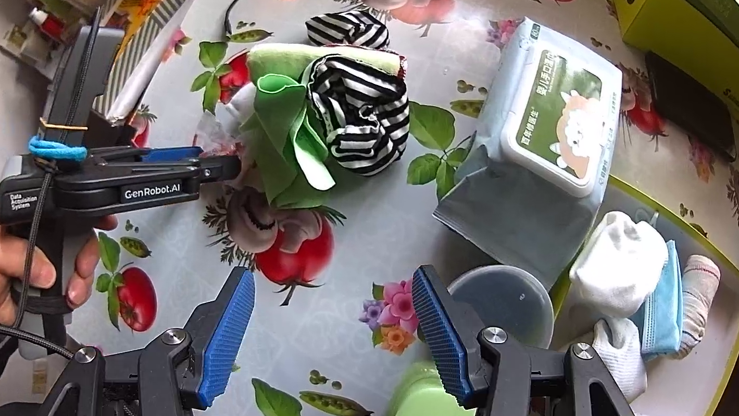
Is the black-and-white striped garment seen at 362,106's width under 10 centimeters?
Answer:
yes
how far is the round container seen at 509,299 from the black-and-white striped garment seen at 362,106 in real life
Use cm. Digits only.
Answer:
14.9
